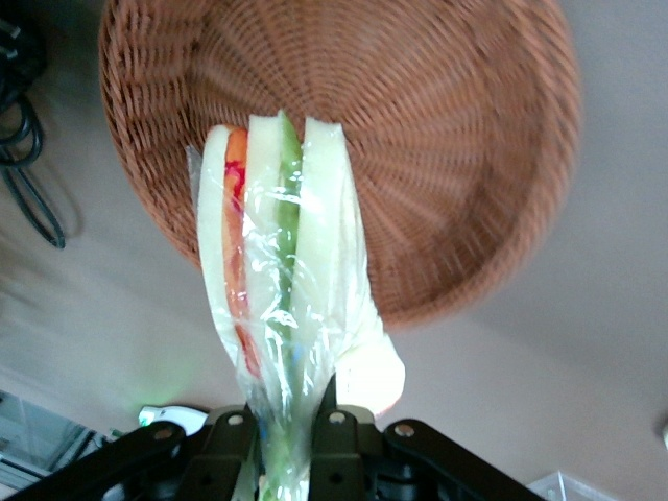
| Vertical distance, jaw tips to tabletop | 0.19 m |
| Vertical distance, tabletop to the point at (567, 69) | 0.05 m |
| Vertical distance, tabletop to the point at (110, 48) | 0.05 m |
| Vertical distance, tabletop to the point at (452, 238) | 0.02 m |
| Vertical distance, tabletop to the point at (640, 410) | 0.00 m |
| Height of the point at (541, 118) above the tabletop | 0.04 m |
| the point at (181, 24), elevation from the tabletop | 0.02 m |
